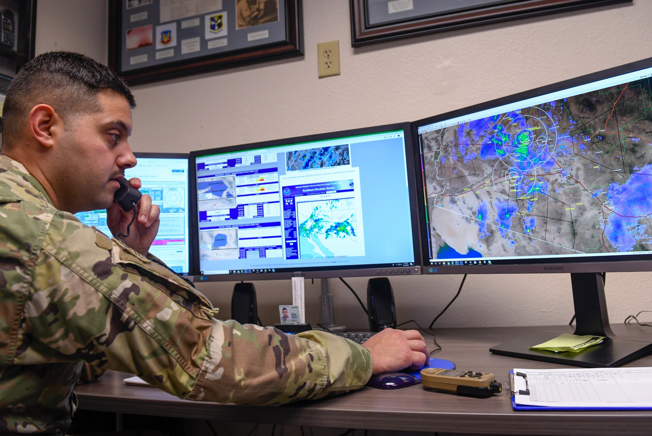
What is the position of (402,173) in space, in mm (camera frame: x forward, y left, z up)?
(1149, -198, 116)

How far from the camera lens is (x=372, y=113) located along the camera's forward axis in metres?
1.47

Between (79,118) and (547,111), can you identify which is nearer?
(79,118)

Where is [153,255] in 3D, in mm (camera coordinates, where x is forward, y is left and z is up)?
(1013, 397, -87)

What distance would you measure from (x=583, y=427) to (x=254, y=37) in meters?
1.52

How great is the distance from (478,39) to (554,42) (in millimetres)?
213

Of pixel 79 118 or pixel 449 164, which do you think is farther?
pixel 449 164

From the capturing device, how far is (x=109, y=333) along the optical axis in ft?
1.74

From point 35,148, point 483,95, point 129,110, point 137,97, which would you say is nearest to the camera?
point 35,148

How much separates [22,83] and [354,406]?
2.54 feet

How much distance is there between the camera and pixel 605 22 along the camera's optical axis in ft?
4.15

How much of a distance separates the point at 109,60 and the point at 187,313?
5.36ft

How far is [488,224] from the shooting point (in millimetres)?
995

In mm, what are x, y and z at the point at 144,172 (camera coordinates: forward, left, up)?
(1344, 554, 139)

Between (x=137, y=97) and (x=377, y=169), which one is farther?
(x=137, y=97)

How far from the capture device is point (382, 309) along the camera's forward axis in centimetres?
120

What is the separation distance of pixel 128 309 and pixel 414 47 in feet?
4.06

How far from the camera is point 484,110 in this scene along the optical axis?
3.30ft

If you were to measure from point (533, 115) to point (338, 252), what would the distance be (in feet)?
1.89

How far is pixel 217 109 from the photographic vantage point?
1.67 m

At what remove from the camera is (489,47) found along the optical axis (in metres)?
1.36

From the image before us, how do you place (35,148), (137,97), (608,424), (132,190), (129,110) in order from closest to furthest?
(608,424), (35,148), (129,110), (132,190), (137,97)

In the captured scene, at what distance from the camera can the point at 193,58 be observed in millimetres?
1676
